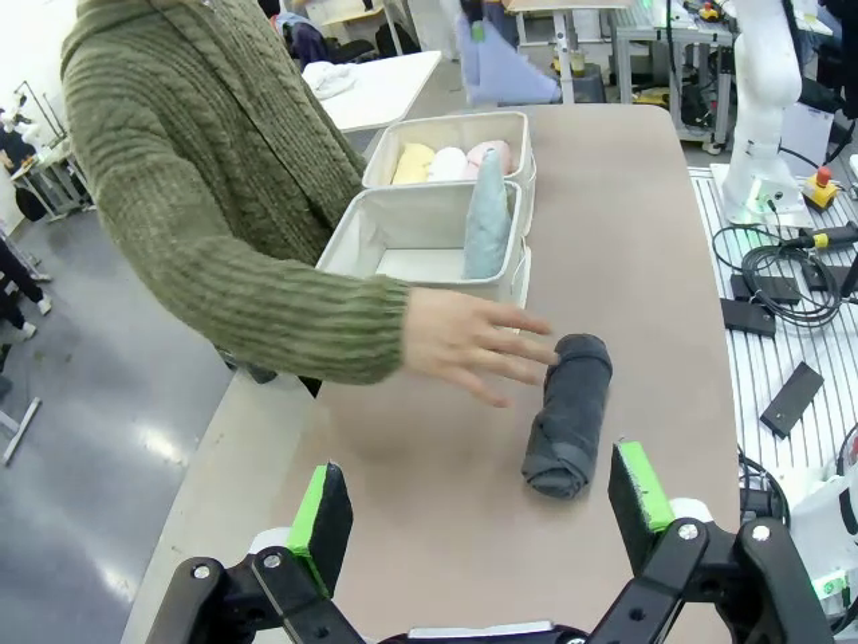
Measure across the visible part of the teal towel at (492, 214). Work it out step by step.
True span ≈ 5.8 cm
Edge pixels: (468, 213), (508, 216)
Span in the image = √((508 - 468)² + (216 - 213)²) = 40 px
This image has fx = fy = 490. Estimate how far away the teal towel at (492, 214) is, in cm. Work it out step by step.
Distance = focal length × true span / span in the image = 490 × 5.8 / 40 = 71.0 cm
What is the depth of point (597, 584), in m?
0.466
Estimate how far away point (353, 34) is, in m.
3.721
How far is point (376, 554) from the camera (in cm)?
54.8
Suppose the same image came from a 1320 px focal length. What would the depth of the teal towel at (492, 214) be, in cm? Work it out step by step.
Distance = focal length × true span / span in the image = 1320 × 5.8 / 40 = 191.4 cm
